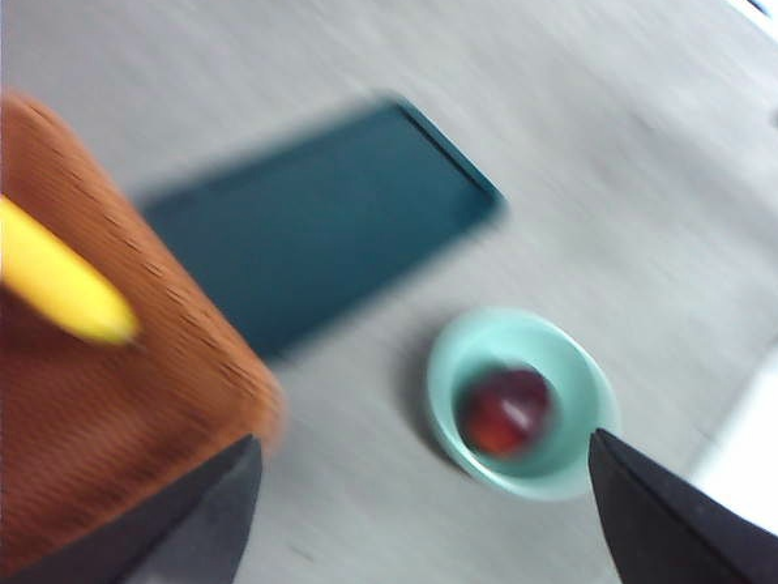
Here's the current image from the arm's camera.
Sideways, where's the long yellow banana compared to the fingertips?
To be in line with the long yellow banana, the fingertips should slide 0.215 meters to the left.

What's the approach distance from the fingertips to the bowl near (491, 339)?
The forward offset of the bowl from the gripper's fingertips along the approach axis is 0.279 meters.

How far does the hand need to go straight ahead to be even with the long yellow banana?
Looking down the gripper's axis, the fingertips are behind the long yellow banana by 0.213 meters.

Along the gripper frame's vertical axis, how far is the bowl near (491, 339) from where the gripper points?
The TCP, moving up or down in the tool frame to center on the bowl near (491, 339), needs to go 0.097 meters down.

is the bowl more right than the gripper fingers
yep

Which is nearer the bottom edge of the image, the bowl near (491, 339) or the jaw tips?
The jaw tips are closer to the bottom edge than the bowl near (491, 339).

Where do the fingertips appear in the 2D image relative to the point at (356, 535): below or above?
The fingertips appear above the point at (356, 535) in the 2D image.

